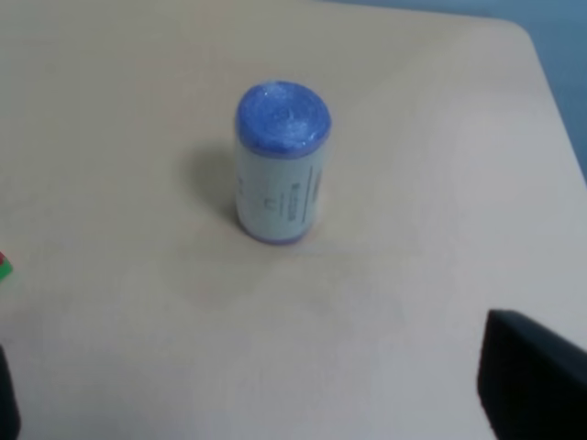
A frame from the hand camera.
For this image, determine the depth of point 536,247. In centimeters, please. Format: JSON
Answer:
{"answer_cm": 43.6}
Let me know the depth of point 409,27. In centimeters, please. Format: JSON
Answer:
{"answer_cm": 57.6}
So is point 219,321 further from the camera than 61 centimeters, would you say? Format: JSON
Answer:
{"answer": false}
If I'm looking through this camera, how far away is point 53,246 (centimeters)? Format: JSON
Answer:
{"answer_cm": 40.8}
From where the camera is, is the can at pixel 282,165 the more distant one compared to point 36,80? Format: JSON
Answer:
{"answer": false}
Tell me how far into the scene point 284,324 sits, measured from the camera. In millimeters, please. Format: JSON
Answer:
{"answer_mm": 386}
